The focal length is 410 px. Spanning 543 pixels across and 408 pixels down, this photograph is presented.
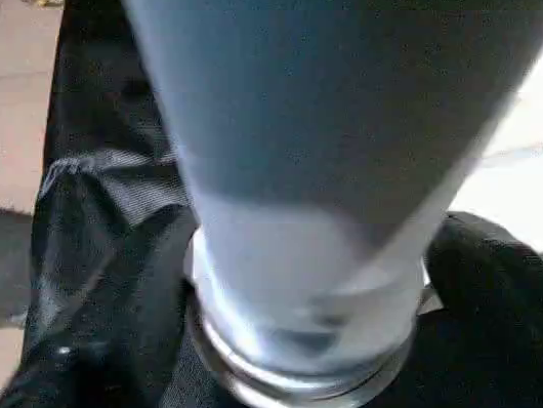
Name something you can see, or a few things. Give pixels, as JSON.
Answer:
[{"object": "ringed socket collar", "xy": [291, 380]}]

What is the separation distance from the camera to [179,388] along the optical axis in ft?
0.442

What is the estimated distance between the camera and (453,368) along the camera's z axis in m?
0.133

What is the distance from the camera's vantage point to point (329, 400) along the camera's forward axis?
99 mm

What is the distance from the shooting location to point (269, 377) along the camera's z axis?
0.098 metres
